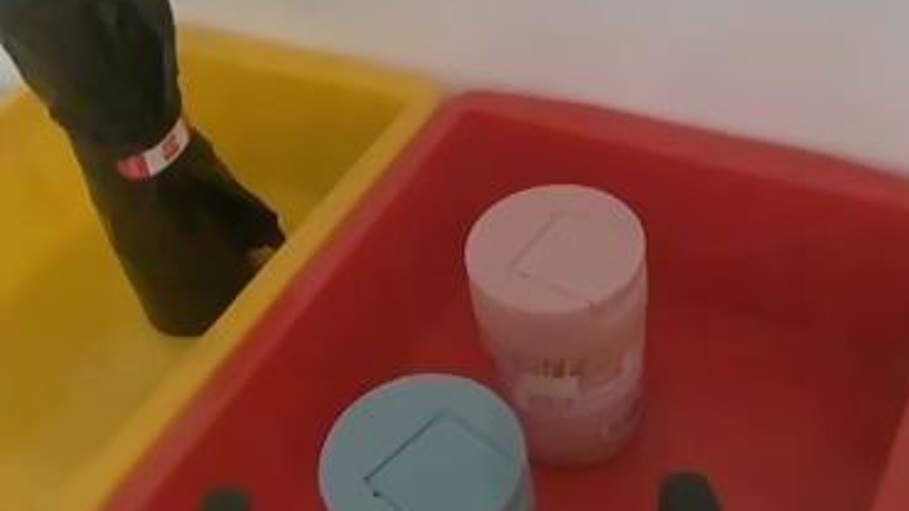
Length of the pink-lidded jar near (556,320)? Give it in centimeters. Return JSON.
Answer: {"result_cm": 8.7}
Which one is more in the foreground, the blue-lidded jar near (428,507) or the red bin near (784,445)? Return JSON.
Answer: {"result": "blue-lidded jar"}
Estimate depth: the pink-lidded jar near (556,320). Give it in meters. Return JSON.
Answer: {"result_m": 0.255}
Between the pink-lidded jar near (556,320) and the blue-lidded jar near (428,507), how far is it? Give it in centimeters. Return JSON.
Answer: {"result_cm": 6.5}
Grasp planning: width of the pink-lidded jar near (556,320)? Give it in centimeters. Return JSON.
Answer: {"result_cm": 4.6}
